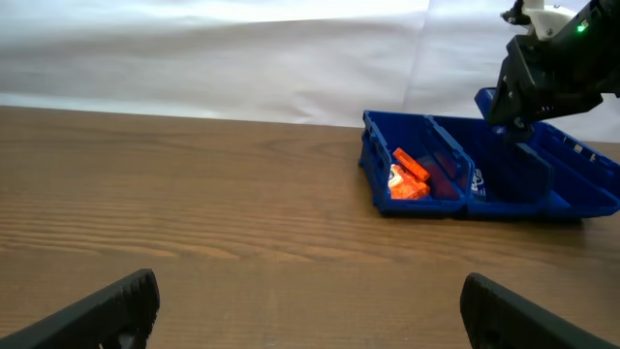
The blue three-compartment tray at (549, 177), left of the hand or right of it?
Right.

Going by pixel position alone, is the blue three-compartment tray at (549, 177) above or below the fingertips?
Above.

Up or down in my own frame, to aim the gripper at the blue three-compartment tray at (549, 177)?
Down.

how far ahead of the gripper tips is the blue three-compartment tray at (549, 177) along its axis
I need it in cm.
Around 27.6 cm.

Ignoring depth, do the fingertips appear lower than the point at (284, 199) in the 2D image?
Yes.

